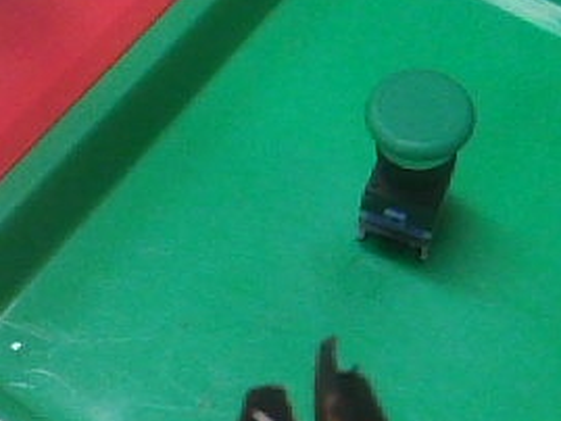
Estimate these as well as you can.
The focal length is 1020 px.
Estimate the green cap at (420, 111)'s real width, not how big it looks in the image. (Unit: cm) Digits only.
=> 3.6
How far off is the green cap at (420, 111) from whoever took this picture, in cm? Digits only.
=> 35.3
